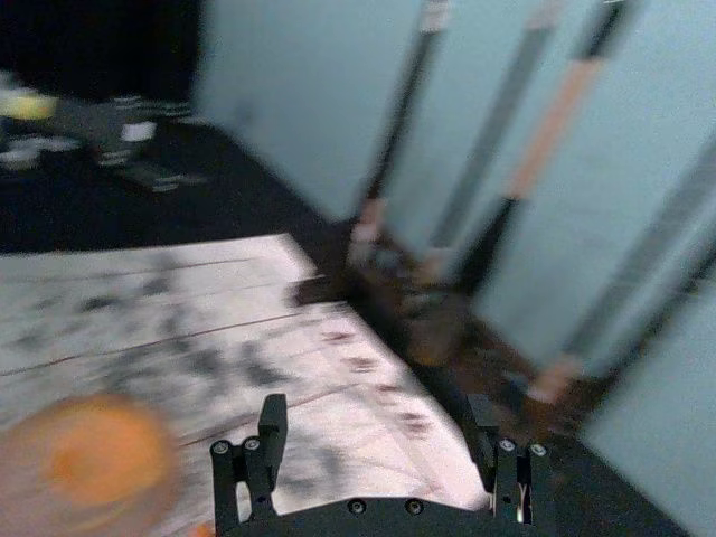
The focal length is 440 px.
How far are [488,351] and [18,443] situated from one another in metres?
0.300

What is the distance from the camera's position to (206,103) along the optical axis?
921 mm

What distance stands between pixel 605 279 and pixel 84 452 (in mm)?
400

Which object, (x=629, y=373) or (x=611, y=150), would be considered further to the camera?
(x=611, y=150)

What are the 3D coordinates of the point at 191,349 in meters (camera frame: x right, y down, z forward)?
(-0.134, 0.066, 0.360)

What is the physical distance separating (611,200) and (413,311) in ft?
0.609

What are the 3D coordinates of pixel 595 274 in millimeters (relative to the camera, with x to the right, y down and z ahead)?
(205, 5, 374)

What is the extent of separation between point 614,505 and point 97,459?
37.4cm

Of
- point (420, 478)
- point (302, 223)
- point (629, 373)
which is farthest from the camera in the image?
point (302, 223)

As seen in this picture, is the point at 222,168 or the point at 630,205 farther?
the point at 222,168

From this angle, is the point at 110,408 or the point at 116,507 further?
the point at 110,408

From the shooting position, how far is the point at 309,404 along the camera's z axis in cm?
34.6

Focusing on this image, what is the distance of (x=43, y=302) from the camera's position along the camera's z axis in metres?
0.355

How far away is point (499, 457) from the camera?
135mm

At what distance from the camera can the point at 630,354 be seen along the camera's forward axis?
236mm

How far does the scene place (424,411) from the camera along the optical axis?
1.220 feet

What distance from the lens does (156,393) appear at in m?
0.316

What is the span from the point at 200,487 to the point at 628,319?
13.53 inches

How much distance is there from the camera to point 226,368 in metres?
0.353

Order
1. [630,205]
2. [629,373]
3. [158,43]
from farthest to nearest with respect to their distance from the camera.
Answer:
[158,43] > [630,205] > [629,373]

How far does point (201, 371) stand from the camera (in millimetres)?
345

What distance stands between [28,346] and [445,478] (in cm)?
31.9

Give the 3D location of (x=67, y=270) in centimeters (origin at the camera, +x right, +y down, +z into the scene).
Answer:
(-25.9, 0.1, 39.4)
